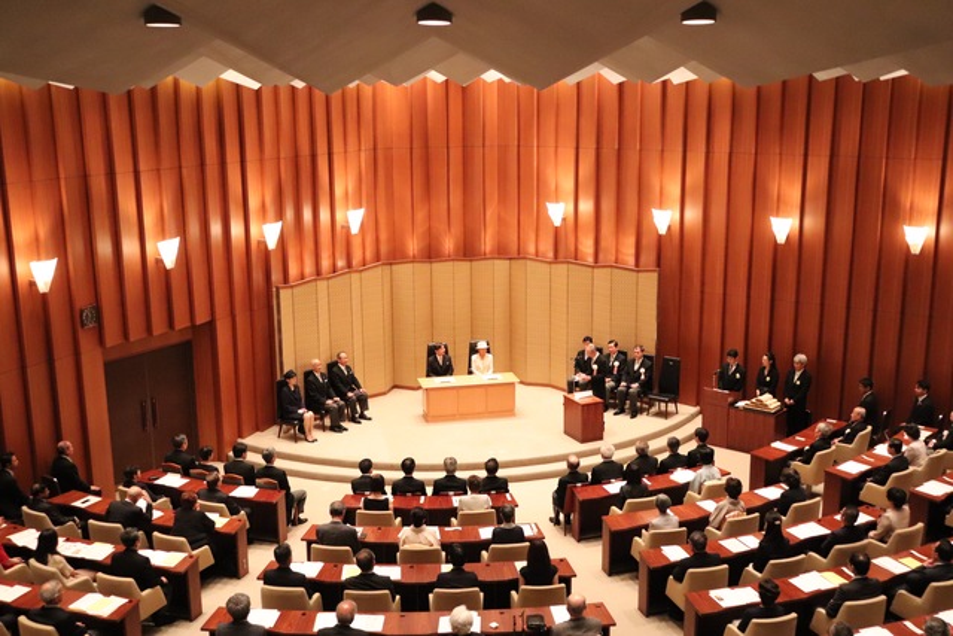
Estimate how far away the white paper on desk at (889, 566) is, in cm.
978.9
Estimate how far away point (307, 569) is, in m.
9.852
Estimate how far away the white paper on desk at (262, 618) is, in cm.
883.6
